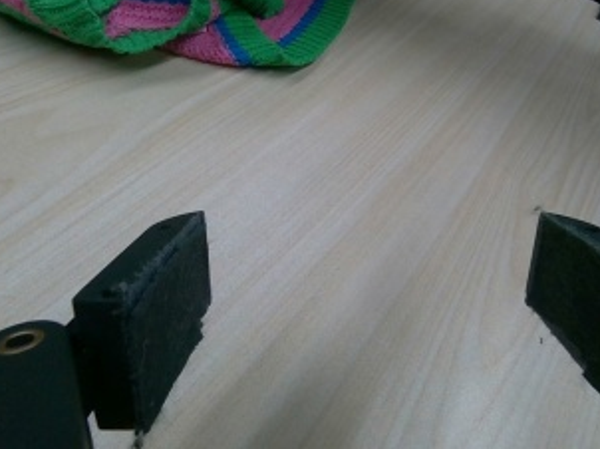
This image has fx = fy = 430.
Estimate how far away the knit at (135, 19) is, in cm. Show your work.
Actual size ≈ 16.3 cm
Opposite edges: (22, 19), (344, 19)
Size in pixels = 344 - 22 = 322 px
Depth = focal length · actual size / size in pixels = 430 · 16.3 / 322 = 21.8 cm
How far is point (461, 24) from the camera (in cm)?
30.0
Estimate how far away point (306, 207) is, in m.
0.173
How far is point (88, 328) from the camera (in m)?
0.062
